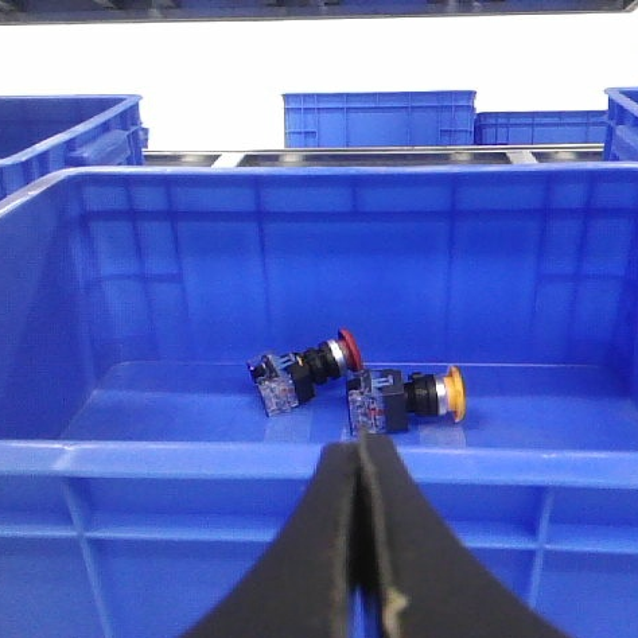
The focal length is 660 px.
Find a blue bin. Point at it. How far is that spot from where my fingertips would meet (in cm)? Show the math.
Where the fingertips would meet: at (362, 489), depth ≈ 11.7 cm
Blue bin: at (342, 120), depth ≈ 148.8 cm
Ahead = object depth − fingertip depth = 148.8 − 11.7 = 137.1 cm
Right of the fingertips ≈ -1.1 cm
Down from the fingertips ≈ -45.2 cm
Distance = √(ahead² + right² + down²) = √(137.1² + (-1.1)² + (-45.2)²) = 144.4 cm
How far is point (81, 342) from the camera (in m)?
0.49
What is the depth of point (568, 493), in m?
0.19
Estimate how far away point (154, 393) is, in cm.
50.4
